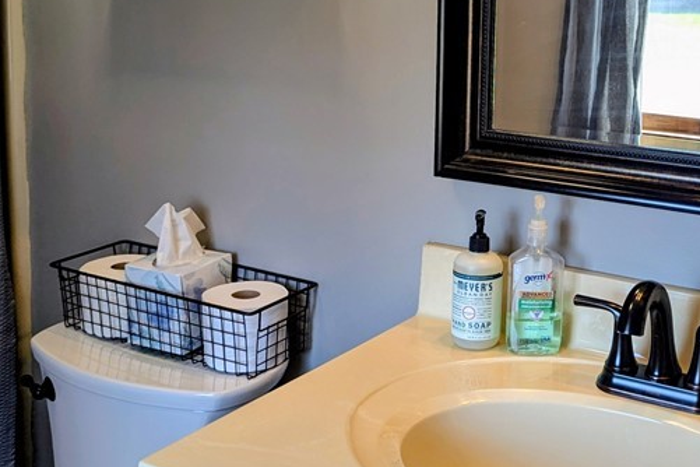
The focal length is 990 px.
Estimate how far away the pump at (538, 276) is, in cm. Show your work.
Endpoints: (537, 196), (536, 355)
Actual size ≈ 20.8 cm
Apparent size = √((537 - 536)² + (355 - 196)²) = 159 px
Distance from the camera = focal length · actual size / apparent size = 990 · 20.8 / 159 = 129.5 cm
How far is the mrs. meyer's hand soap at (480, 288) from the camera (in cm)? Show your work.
Endpoints: (480, 210), (475, 350)
Actual size ≈ 18.5 cm
Apparent size = √((480 - 475)² + (350 - 210)²) = 140 px
Distance from the camera = focal length · actual size / apparent size = 990 · 18.5 / 140 = 130.8 cm
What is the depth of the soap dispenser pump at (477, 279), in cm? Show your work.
Endpoints: (477, 211), (477, 350)
Actual size ≈ 18.5 cm
Apparent size = 350 - 211 = 139 px
Distance from the camera = focal length · actual size / apparent size = 990 · 18.5 / 139 = 131.8 cm
